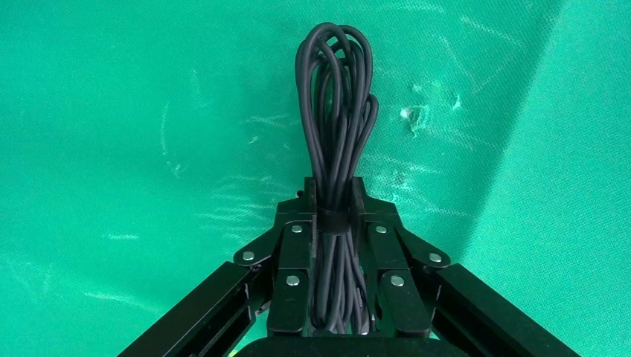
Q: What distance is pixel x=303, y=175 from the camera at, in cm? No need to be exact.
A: 19 cm
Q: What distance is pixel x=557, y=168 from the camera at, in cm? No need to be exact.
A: 18 cm
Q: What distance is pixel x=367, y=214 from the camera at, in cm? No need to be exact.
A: 13 cm
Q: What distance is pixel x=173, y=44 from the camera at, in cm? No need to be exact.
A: 18 cm
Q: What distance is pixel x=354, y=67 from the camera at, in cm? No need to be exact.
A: 15 cm
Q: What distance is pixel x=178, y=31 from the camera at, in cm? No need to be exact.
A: 18 cm
